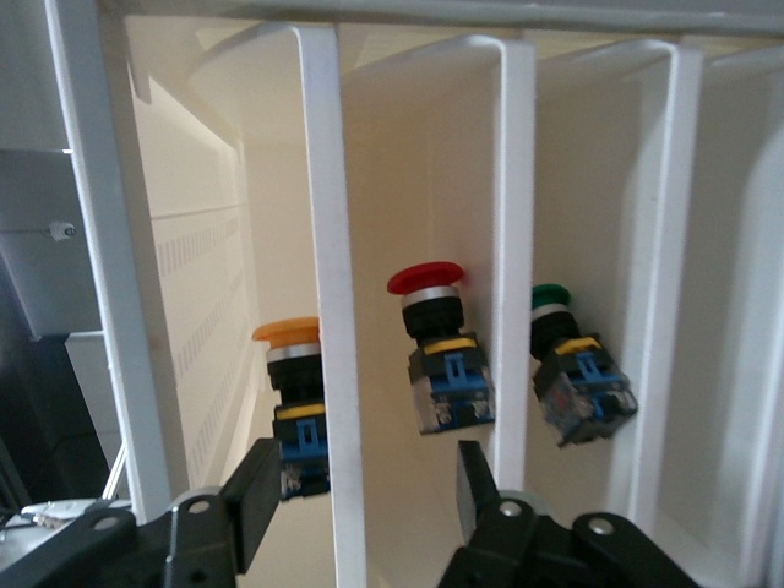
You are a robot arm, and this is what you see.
**Question:** The button at [294, 399]: lateral and vertical shift needed to align the TCP?
**Answer:** 0.035 m to the left, then 0.013 m up

**Question:** Which direction and how far sideways to align the fingertips with the red-capped at [439, 349]?
**Answer:** 0.029 m to the right

**Question:** Along the approach direction, how far must the gripper still advance to reach the red-capped at [439, 349]?
**Answer:** 0.049 m

